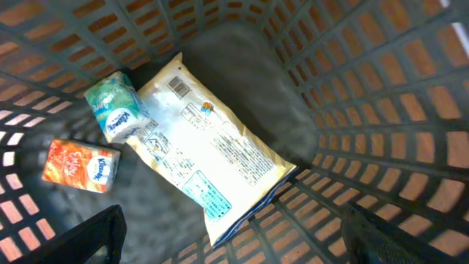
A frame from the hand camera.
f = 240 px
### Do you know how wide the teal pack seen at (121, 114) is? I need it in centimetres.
5.1

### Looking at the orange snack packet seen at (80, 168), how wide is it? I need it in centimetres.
5.2

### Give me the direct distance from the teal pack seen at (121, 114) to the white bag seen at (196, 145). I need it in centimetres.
9.0

